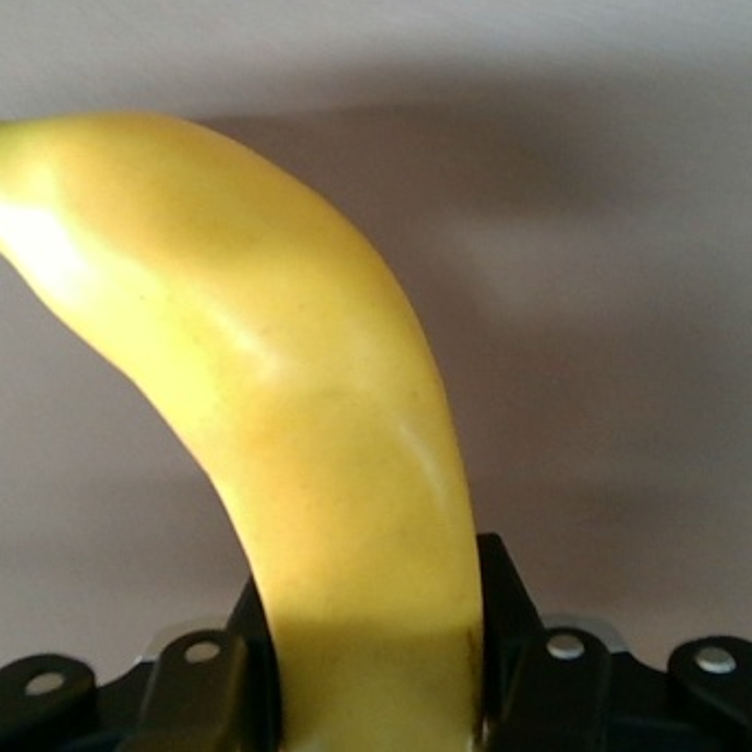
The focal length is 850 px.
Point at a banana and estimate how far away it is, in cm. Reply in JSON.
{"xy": [210, 274], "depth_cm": 10.8}
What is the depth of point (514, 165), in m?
0.154
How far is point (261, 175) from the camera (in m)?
0.118
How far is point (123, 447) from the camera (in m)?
0.176
